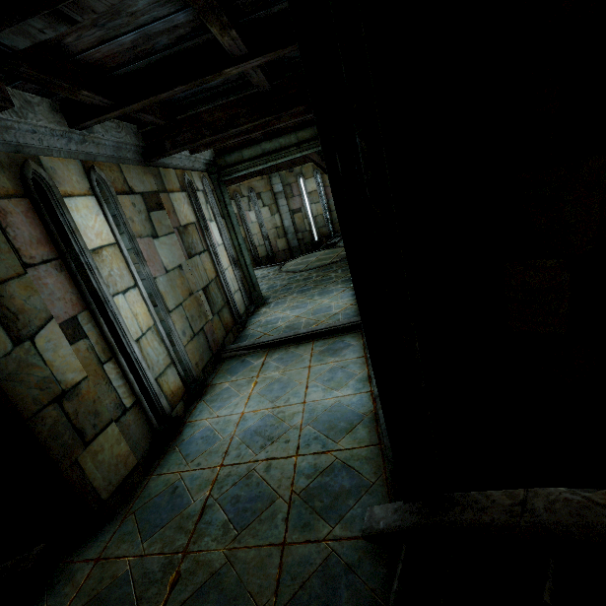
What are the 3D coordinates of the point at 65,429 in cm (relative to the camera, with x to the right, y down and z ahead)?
(-239, 126, 316)

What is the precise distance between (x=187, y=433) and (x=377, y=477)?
2796 millimetres

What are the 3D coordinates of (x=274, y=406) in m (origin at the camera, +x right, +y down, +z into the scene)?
(-0.41, 1.48, 4.52)

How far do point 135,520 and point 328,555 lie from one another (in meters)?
2.16

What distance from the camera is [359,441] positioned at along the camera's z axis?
11.4 ft

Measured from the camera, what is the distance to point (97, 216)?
412cm

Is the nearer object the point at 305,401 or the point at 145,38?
the point at 145,38

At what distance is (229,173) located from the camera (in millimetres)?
8383

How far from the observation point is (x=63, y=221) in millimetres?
3611

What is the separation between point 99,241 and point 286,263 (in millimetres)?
10585

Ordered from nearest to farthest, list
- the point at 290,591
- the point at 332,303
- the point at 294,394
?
the point at 290,591, the point at 294,394, the point at 332,303

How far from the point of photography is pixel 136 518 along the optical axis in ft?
10.9

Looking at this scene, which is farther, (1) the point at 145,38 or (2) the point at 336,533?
(1) the point at 145,38

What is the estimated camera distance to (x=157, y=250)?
5231 millimetres

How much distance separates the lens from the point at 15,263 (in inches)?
118

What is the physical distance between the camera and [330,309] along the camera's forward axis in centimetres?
748

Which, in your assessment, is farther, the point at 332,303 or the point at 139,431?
the point at 332,303

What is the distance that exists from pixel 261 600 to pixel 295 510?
0.70 metres

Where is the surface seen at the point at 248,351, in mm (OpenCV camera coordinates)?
(-1122, 995, 6511)

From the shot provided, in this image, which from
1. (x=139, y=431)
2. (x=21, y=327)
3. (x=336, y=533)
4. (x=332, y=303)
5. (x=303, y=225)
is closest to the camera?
(x=336, y=533)

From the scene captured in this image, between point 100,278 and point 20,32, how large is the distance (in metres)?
2.38

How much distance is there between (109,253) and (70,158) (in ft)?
3.96

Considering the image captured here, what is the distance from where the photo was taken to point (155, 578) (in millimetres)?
2680
